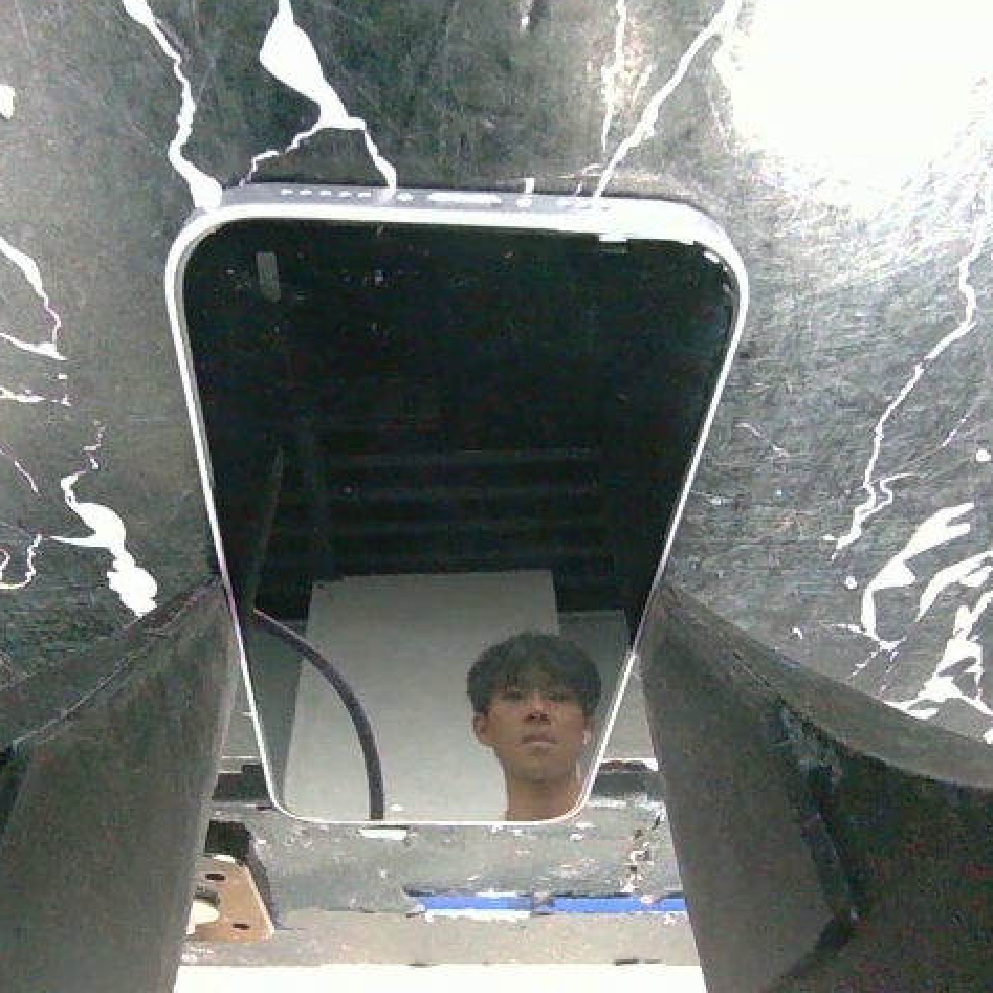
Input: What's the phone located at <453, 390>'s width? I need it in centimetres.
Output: Approximately 7.1 centimetres
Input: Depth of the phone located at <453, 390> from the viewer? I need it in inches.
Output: Approximately 4.3 inches
